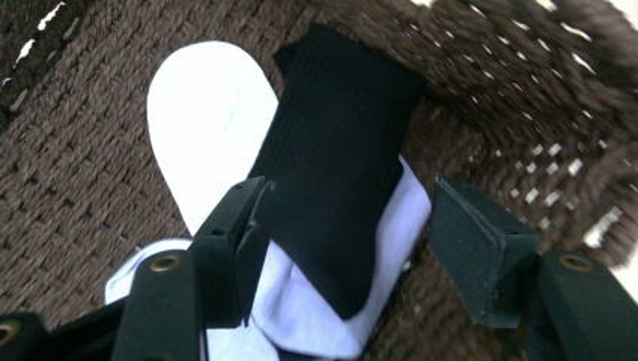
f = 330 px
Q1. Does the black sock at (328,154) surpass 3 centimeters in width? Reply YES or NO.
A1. YES

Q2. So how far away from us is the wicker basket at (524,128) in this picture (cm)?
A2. 16.2 centimeters

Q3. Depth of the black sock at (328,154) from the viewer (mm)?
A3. 177 millimeters

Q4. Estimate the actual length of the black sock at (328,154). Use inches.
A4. 4.9 inches

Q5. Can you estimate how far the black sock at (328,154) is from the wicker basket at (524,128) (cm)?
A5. 9.9 centimeters

